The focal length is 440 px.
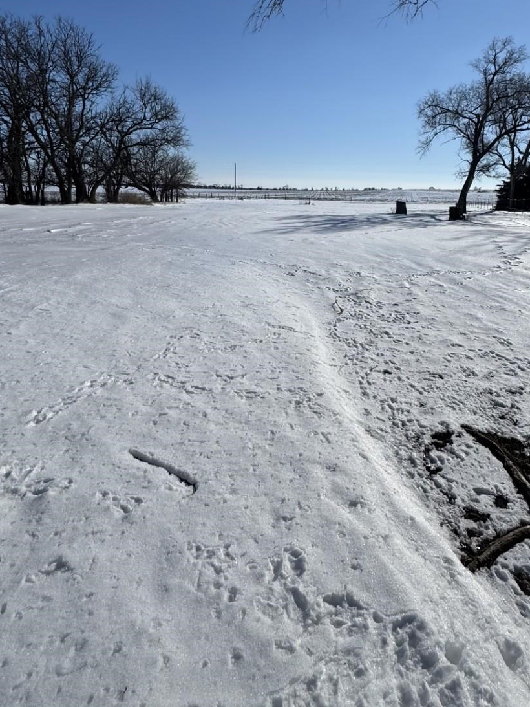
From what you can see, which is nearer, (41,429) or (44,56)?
(41,429)

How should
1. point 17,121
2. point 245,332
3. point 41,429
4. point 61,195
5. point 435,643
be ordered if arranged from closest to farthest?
1. point 435,643
2. point 41,429
3. point 245,332
4. point 17,121
5. point 61,195

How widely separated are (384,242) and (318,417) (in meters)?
7.27

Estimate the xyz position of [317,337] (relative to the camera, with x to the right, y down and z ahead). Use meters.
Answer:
(0.53, -0.23, 4.34)

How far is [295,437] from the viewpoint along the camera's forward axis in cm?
284

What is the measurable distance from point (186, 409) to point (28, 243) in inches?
252

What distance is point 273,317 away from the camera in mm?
4574

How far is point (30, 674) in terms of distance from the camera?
1.70 meters

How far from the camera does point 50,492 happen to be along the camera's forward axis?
7.75 ft

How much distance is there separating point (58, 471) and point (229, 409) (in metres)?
1.04

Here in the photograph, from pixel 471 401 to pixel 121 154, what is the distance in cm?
3099

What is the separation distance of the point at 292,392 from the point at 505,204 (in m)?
32.4

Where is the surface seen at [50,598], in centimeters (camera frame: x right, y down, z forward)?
(-79, 86, 191)

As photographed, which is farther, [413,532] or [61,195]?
[61,195]

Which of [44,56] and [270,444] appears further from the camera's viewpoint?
[44,56]

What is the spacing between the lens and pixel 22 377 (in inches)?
128

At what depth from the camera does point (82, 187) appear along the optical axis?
2636 cm

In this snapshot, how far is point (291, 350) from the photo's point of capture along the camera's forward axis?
153 inches

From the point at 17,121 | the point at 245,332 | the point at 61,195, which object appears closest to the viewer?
the point at 245,332

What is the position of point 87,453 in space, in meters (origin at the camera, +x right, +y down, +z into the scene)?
(-0.95, 0.48, 2.61)

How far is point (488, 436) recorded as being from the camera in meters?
3.11

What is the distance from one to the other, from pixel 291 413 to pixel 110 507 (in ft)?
3.97

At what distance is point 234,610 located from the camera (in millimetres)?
1935
